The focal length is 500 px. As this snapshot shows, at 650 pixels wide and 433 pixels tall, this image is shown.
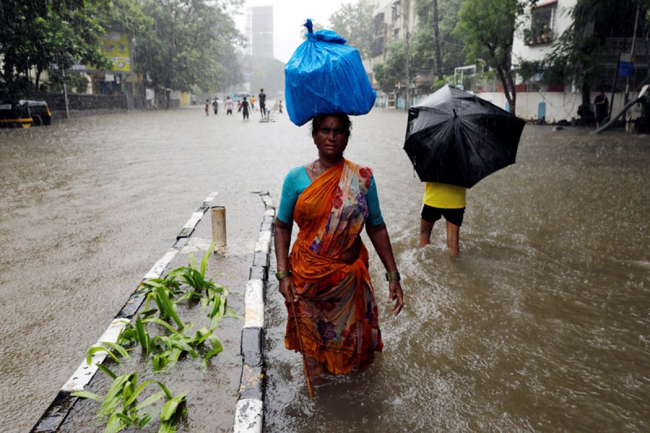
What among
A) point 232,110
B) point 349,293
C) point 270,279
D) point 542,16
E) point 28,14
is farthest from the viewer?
point 232,110

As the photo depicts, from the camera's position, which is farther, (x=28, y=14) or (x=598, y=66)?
(x=598, y=66)

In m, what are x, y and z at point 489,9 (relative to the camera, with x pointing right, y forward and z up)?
(7.23, 21.84, 9.11)

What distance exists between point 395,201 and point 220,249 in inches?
139

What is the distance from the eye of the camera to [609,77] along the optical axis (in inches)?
926

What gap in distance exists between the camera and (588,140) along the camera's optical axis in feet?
54.3

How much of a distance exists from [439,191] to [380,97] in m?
56.2

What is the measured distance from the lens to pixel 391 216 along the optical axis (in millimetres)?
6832

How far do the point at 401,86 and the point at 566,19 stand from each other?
26.1 m

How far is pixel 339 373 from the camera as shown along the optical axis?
2.78 meters

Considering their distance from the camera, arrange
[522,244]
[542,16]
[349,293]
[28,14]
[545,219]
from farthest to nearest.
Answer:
[542,16]
[28,14]
[545,219]
[522,244]
[349,293]

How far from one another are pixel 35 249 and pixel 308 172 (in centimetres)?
414

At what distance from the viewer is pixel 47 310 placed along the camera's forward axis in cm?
388

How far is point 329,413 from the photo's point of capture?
2.72 meters

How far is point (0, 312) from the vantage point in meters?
3.84

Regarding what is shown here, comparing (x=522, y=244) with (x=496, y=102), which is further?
(x=496, y=102)

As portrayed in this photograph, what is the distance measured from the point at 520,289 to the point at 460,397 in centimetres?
182

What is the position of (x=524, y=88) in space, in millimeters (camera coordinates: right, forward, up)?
(11006, 27469, 7083)

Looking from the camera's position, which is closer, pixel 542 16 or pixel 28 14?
pixel 28 14

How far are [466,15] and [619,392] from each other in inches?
881

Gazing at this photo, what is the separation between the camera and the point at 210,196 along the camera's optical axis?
23.1 feet

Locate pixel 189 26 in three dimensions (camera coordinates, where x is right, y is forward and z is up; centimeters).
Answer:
(-1191, 4359, 1666)

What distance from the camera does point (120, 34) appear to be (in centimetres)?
3428
